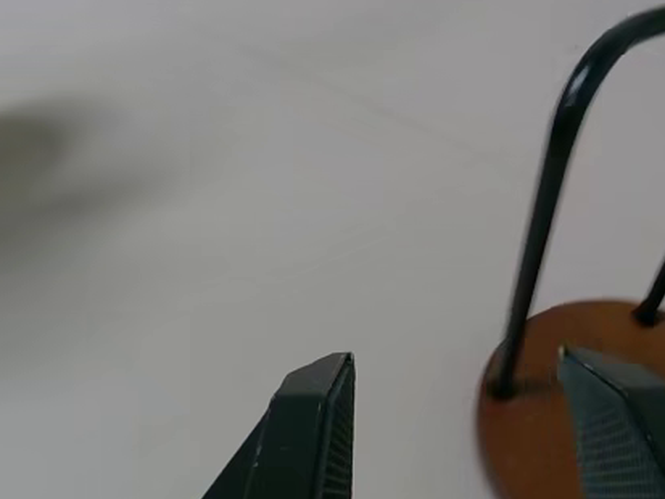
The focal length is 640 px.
Query: So how far away from us is point (295, 73) in this picture?
Result: Around 14.2 inches.
Query: What depth would a depth sensor at the camera report for point (78, 226)?
Result: Around 11.2 inches.
Query: What is the depth value of point (90, 155)?
Result: Around 12.7 inches.
Query: What's the camera's distance to point (433, 139)?
Result: Around 11.8 inches.
Query: How far does point (472, 480) lie from the point of view of this shot?
Result: Around 7.1 inches.
Query: Find the difference in distance from the camera, point (99, 221) versus point (293, 451).
Result: Around 8.6 inches.
